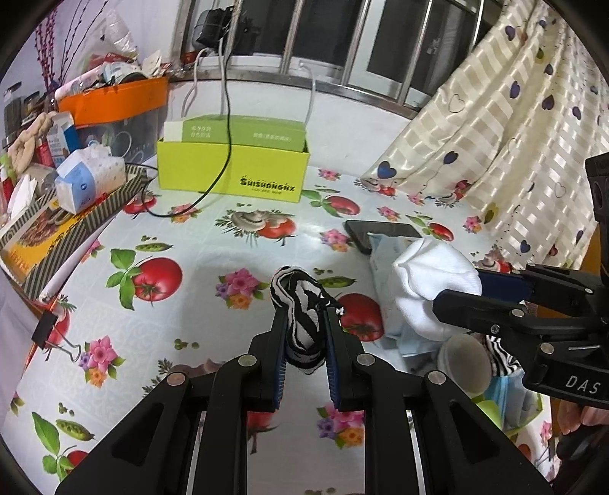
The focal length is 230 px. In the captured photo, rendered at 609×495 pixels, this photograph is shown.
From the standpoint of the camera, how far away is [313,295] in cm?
12.6

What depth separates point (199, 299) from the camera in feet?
0.764

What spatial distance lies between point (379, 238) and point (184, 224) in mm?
279

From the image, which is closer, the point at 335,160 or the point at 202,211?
the point at 202,211

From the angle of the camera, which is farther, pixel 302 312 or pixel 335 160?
pixel 335 160

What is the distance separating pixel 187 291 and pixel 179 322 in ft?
0.132

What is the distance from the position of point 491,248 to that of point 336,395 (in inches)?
21.06

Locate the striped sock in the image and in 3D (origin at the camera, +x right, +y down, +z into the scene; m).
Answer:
(301, 305), at (-0.001, 0.025, 0.117)

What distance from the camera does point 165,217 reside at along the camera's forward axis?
31.4 cm

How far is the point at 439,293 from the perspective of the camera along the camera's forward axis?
0.107m

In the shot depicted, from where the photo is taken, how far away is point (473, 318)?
88 millimetres

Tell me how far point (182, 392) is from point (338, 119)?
22.00 inches

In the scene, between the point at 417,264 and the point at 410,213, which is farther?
the point at 410,213

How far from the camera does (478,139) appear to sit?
14.93 inches

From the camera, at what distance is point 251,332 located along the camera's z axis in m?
0.220

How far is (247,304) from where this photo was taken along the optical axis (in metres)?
0.243

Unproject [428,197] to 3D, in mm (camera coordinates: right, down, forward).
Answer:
(351, -164, 572)

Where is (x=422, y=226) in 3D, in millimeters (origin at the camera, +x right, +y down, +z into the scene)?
(265, -64, 468)
